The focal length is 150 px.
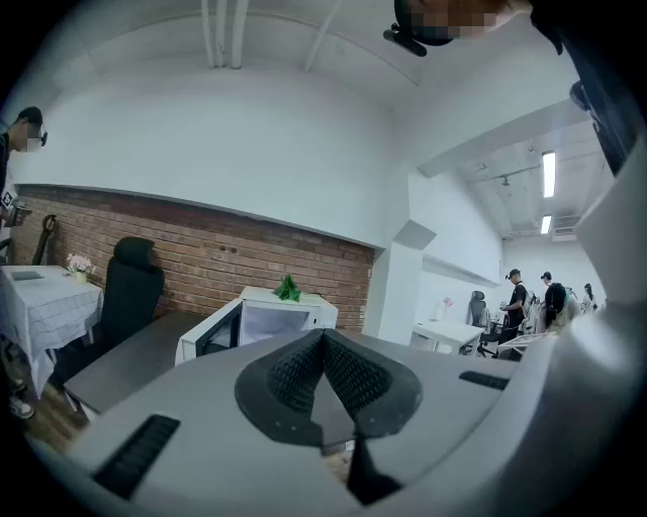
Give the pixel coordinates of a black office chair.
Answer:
(132,289)

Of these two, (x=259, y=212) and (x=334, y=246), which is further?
(x=334, y=246)

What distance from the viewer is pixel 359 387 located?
6.7cm

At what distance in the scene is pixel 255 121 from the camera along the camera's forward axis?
2.605 feet

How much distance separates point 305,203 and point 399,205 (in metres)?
0.739

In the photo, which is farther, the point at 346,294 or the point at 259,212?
the point at 346,294

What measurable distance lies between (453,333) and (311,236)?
1650 mm

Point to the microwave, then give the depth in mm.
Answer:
[266,320], 816 mm

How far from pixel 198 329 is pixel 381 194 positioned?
138.7 cm

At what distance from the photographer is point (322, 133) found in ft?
3.255

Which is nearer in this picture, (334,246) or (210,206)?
(210,206)

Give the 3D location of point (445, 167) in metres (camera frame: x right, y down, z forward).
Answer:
(1.057, -0.778, 0.993)

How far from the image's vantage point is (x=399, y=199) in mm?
1105

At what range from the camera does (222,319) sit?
35.0 centimetres

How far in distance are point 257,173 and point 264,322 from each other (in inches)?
34.96

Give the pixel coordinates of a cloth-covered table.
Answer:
(45,304)

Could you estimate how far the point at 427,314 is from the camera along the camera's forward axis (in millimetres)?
1663

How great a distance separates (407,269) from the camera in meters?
1.200

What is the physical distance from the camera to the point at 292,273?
102.0cm

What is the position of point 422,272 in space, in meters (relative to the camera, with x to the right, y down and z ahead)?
(1.180, 0.182, 1.626)
